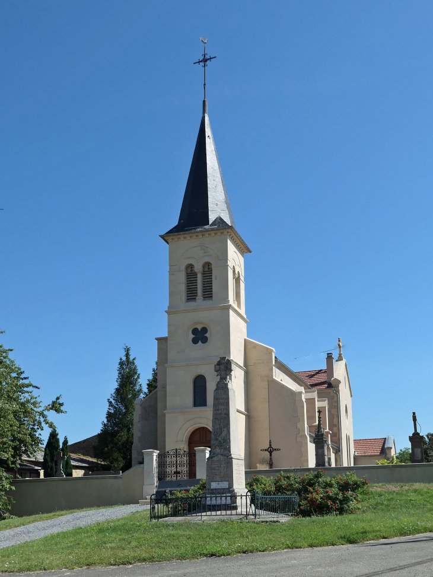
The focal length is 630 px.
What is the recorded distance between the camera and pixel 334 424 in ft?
141

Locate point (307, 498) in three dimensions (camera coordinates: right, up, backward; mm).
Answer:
(2370, -5466, -16500)

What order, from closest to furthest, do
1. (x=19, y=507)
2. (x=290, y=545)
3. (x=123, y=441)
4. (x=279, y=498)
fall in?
(x=290, y=545) < (x=279, y=498) < (x=19, y=507) < (x=123, y=441)

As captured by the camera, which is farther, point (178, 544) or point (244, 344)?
point (244, 344)

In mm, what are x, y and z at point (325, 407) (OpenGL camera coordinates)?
(6938, -7600, -40406)

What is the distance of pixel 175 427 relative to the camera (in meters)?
31.1

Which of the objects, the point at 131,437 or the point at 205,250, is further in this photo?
the point at 131,437

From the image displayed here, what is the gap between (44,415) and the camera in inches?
1065

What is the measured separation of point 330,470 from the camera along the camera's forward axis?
23.2 metres

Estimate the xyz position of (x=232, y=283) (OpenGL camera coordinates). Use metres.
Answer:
(0.84, 0.25, -33.75)

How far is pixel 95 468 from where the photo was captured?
1688 inches

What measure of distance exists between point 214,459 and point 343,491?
3609 millimetres

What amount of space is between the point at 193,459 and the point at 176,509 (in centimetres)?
1392

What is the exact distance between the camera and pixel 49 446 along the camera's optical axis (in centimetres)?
3662

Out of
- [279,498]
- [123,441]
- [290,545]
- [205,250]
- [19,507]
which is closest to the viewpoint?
[290,545]

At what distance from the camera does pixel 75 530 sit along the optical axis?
15992 mm

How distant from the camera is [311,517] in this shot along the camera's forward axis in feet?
50.5

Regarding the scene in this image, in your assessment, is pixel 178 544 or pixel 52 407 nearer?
pixel 178 544

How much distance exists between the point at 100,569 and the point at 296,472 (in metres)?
12.0

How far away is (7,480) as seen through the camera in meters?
24.5

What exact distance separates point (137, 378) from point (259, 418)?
57.0 feet

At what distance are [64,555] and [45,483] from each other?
1422 centimetres

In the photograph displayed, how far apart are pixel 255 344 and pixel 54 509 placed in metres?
13.5
